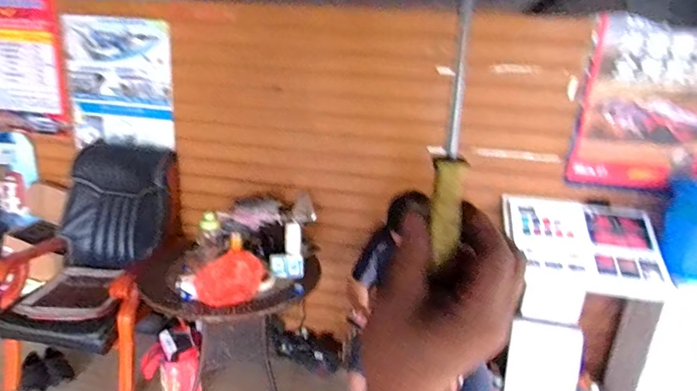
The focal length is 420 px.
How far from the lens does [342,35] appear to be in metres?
2.097

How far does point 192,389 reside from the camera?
2053 millimetres

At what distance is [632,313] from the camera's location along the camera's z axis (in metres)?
2.118

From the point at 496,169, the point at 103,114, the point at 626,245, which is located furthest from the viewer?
the point at 103,114

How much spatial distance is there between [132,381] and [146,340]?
0.199 meters

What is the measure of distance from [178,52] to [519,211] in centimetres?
197.3

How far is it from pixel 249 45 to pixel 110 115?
0.971m

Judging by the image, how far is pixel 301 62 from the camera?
7.201ft

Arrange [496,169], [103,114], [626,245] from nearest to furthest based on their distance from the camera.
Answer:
[626,245], [496,169], [103,114]

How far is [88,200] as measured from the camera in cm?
236.8

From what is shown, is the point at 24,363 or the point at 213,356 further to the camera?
the point at 24,363

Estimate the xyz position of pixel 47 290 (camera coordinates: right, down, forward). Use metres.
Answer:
(-1.565, 0.494, 2.194)

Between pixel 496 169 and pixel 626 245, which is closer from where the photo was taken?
pixel 626 245

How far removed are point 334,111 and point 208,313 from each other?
3.862 feet

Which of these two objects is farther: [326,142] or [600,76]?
[326,142]

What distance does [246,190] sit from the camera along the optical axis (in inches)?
98.14

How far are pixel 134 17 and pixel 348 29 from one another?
3.873 feet

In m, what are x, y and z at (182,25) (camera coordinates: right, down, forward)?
(-0.881, -0.905, 2.243)

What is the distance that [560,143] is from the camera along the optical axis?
2.049 meters

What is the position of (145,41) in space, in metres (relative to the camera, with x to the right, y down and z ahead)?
(-1.118, -0.847, 2.323)

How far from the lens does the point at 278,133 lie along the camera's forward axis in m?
2.382

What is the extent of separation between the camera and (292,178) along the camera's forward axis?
2.438 meters

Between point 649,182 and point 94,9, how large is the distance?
9.857 feet
